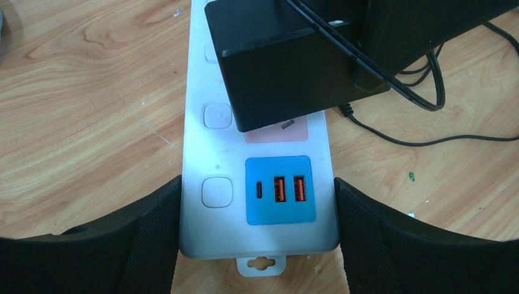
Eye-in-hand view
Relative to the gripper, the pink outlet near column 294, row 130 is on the right.
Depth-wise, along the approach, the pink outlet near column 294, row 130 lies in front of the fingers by 1.9 cm.
